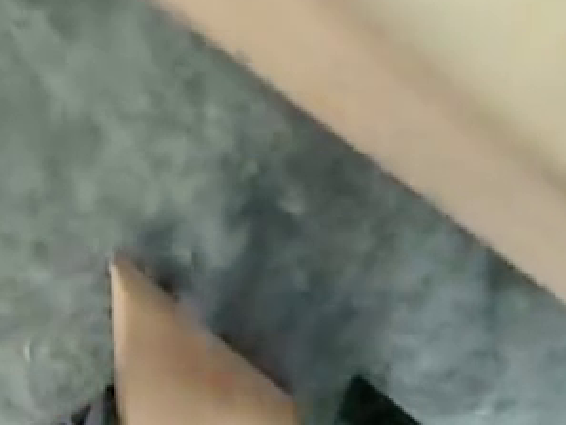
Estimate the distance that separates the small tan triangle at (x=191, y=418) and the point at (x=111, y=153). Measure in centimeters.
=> About 3.7cm apart.
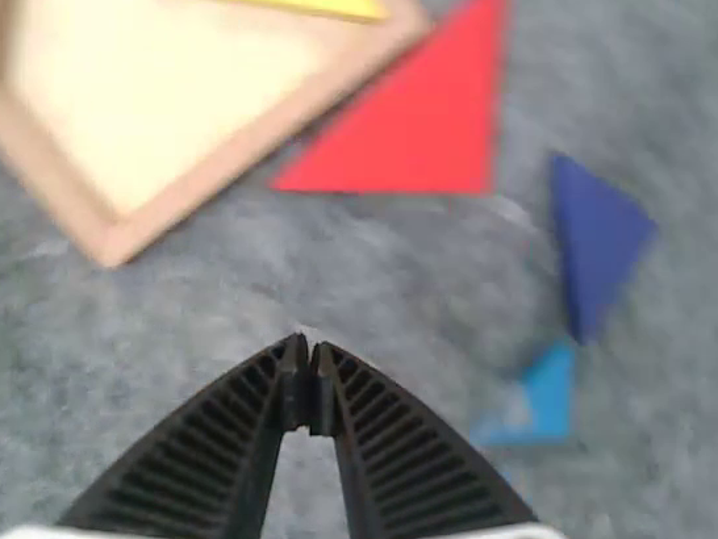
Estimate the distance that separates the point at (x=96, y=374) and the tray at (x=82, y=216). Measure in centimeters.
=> About 5.2cm apart.
